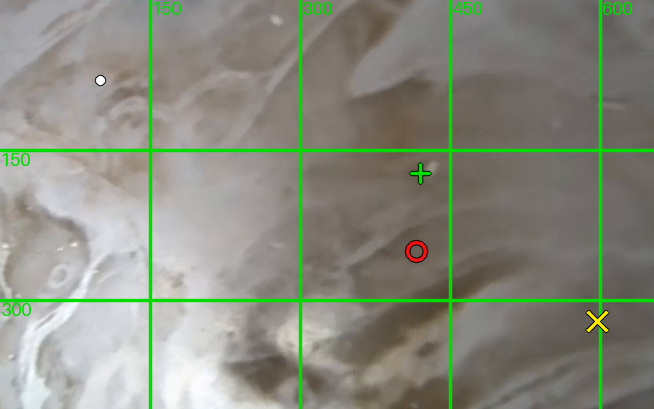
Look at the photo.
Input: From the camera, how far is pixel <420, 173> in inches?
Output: 3.9
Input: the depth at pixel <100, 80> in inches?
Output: 4.6
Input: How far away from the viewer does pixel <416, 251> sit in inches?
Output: 4.0
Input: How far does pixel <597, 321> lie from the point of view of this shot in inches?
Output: 3.8
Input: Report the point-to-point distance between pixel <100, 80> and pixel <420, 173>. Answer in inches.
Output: 3.0
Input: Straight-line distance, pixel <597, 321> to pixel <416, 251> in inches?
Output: 1.2
